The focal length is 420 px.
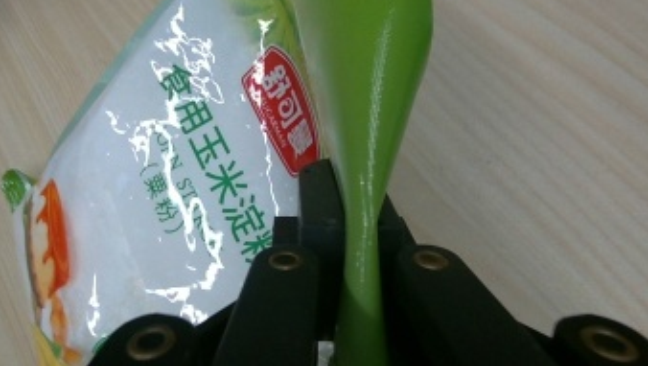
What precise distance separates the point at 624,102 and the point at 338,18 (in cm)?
15.2

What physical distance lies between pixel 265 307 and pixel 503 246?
0.139 meters

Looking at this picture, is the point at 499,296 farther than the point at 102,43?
No

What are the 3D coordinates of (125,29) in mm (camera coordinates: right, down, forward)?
(-110, -85, 221)

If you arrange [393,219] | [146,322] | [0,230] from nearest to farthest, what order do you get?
[146,322]
[393,219]
[0,230]

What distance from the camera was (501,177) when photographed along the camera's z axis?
0.591 ft

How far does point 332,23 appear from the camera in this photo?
0.092 meters

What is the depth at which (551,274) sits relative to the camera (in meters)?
0.170

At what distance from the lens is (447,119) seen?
0.189 m

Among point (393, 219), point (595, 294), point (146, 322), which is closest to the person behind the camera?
point (146, 322)

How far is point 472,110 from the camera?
188 millimetres

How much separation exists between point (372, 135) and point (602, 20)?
0.552 feet

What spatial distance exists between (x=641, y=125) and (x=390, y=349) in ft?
0.541

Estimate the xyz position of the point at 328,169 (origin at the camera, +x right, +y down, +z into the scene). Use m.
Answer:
(0.001, -0.003, 0.103)

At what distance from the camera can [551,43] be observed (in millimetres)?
190

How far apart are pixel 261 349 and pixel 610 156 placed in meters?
0.178

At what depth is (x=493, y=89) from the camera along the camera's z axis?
189 millimetres

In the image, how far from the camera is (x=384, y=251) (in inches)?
3.21

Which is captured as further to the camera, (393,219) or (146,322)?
(393,219)

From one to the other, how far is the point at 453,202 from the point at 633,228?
6.7 centimetres

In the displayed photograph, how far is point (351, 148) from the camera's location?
0.085m

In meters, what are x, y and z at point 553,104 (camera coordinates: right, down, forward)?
(0.098, -0.034, 0.184)

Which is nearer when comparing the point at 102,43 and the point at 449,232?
the point at 449,232
